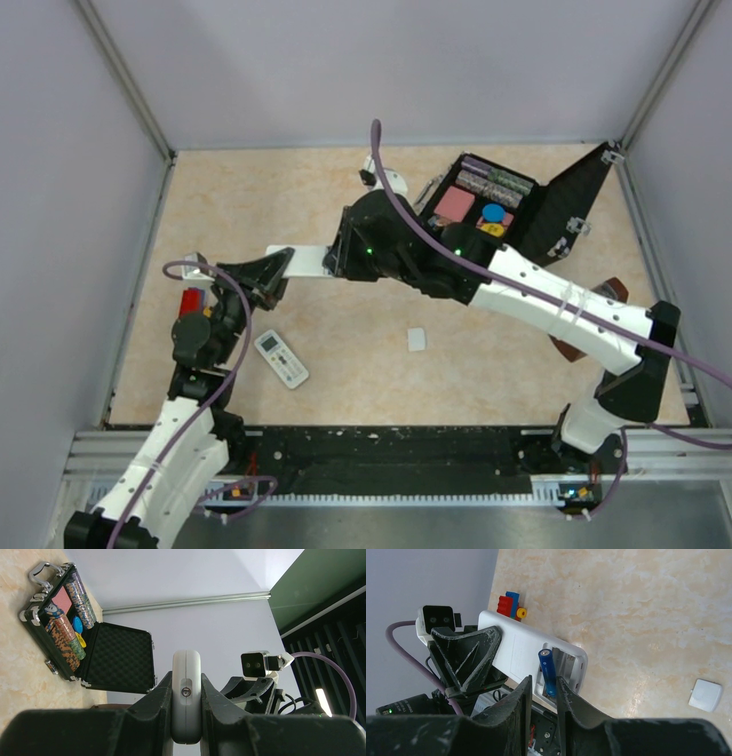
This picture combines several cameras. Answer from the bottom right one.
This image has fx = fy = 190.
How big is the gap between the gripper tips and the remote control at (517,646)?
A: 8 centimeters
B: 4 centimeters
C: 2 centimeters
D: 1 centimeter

B: 4 centimeters

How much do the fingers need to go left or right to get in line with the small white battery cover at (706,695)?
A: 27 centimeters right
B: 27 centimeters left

A: 27 centimeters right

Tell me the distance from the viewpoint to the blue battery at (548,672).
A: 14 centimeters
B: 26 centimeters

A: 14 centimeters

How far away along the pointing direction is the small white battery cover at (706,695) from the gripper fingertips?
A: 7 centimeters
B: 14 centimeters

A: 7 centimeters

